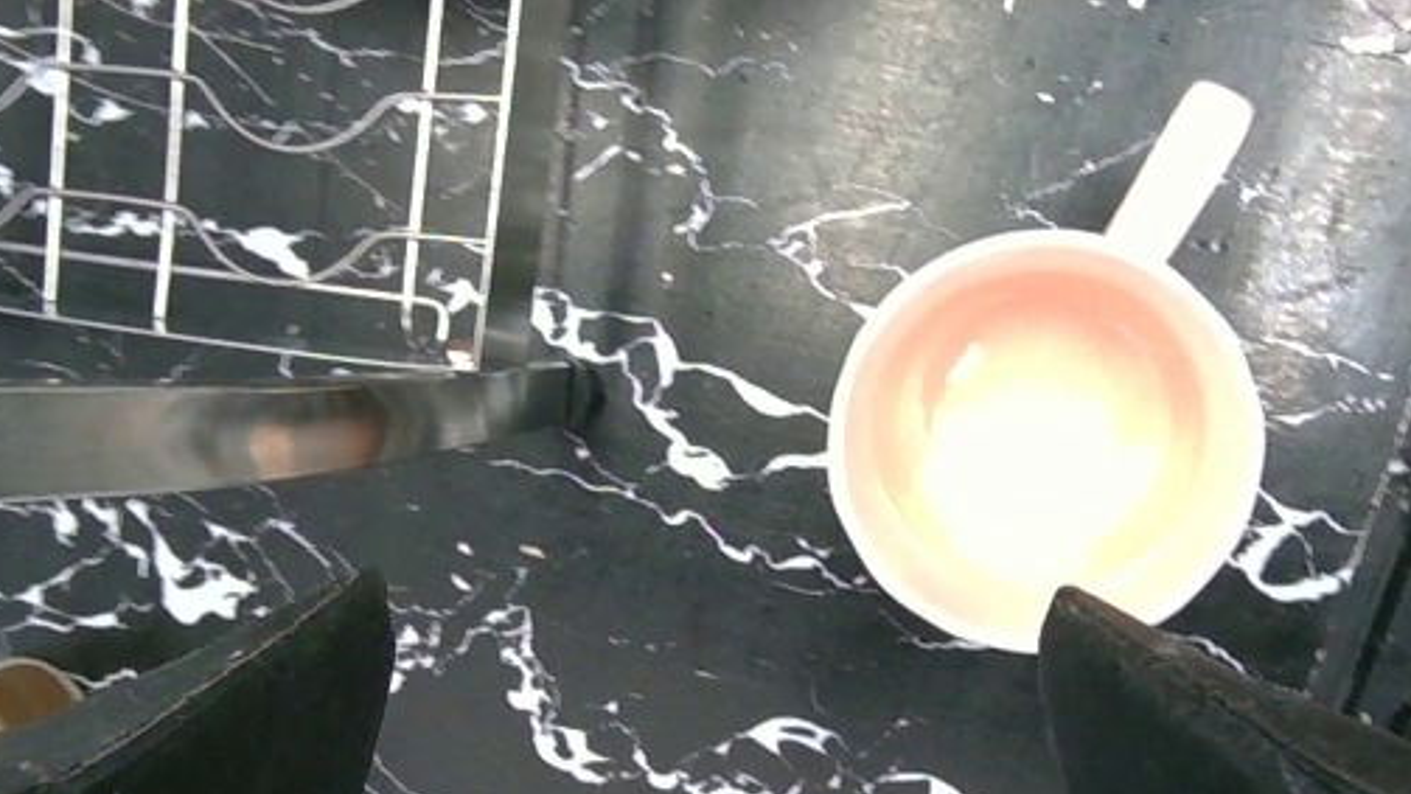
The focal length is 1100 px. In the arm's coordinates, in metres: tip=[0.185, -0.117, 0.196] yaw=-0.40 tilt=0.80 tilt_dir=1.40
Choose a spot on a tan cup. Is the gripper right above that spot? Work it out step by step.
Tan cup: pixel (1044, 411)
Going straight down, the gripper lands at: (865, 482)
Offset right in the picture ≈ 0.051 m
Offset up in the picture ≈ 0.021 m
Picture right, in the arm's axes = (cos(yaw), sin(yaw)) = (cos(-0.40), sin(-0.40)) = (0.921, -0.389)
Picture up, in the arm's axes = (-sin(yaw), cos(yaw)) = (0.389, 0.921)
Move = offset right × picture right + offset up × picture up = 0.051 × (0.921, -0.389) + 0.021 × (0.389, 0.921) = (0.055, 0.000) m
Goal = tip + move = (0.185, -0.117) + (0.055, 0.000) = (0.240, -0.117) m
Length of the move = √(0.055² + 0.000²) = 0.055 m
Lined up (within 0.02 m)? 0.055 ≥ 0.02, so no
